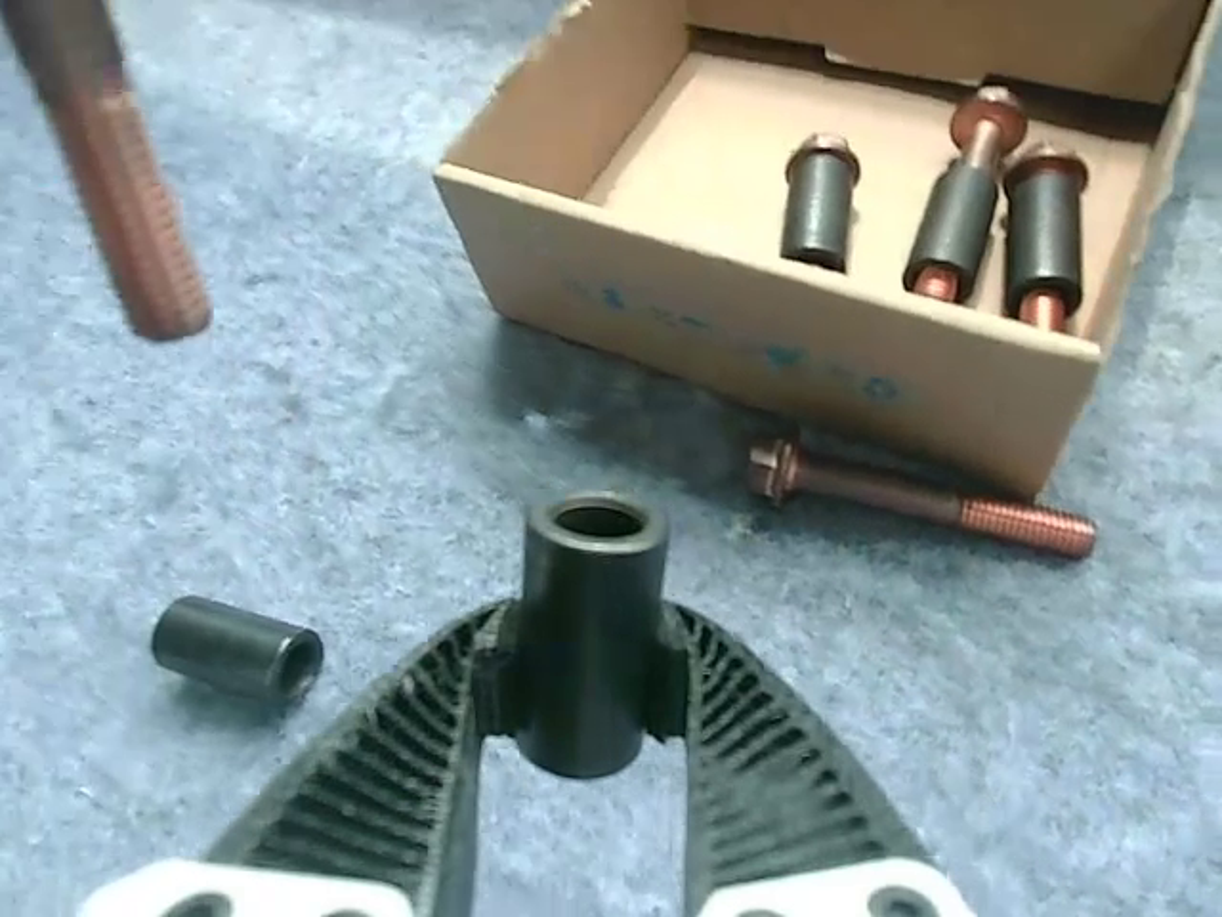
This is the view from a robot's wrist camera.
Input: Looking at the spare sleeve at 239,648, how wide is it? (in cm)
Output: 1.8 centimeters.
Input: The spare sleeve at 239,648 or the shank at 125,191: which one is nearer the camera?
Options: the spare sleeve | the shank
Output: the shank
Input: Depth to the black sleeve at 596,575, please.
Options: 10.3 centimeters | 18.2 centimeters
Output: 10.3 centimeters
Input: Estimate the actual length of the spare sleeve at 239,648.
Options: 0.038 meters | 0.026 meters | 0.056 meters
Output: 0.038 meters
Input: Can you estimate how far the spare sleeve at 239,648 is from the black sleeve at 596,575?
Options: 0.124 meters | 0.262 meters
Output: 0.124 meters
